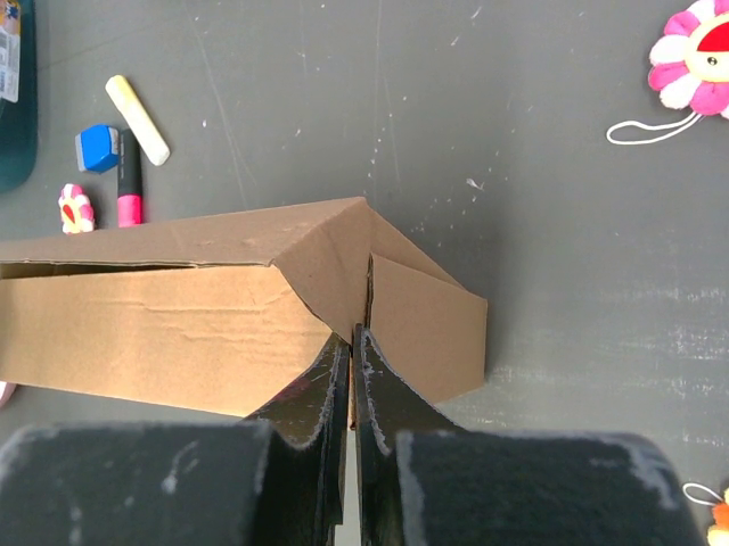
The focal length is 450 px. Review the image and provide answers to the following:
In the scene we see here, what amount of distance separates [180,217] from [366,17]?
0.838ft

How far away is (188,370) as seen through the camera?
0.181 metres

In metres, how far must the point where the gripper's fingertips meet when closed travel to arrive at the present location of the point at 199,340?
0.070

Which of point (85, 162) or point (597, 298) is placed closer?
point (597, 298)

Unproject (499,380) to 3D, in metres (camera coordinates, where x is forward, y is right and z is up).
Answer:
(0.308, 0.093, -0.072)

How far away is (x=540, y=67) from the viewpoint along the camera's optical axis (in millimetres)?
296

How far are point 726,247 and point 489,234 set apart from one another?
13.4 centimetres

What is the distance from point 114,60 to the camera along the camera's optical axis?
19.50 inches

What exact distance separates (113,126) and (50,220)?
6.11 inches

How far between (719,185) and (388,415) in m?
0.275

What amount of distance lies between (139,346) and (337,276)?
0.370ft

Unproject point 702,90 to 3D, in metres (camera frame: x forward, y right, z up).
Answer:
(0.242, 0.185, 0.102)

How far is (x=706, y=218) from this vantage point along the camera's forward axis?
25.6 cm

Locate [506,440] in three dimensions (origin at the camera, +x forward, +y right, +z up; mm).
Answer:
(33, 11, -12)

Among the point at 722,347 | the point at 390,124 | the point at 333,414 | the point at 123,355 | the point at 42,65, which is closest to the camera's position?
the point at 333,414

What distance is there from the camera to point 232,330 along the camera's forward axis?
0.566ft

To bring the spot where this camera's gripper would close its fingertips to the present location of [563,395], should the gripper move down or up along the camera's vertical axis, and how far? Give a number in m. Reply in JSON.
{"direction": "down", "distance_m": 0.057}

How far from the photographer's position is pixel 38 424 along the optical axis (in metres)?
0.559

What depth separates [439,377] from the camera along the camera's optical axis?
0.219 metres

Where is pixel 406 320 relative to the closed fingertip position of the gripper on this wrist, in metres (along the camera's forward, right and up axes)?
(0.031, 0.020, 0.003)

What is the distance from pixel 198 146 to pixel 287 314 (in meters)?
0.337

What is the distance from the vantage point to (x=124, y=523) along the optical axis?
2.9 centimetres

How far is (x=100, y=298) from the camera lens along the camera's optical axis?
0.701 feet

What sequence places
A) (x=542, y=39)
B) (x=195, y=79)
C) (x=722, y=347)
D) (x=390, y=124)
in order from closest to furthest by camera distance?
(x=722, y=347) → (x=542, y=39) → (x=390, y=124) → (x=195, y=79)

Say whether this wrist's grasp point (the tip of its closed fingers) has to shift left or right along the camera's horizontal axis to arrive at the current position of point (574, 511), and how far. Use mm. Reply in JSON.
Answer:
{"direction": "right", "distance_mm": 18}

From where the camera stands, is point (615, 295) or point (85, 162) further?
point (85, 162)

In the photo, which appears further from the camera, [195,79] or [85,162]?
[85,162]
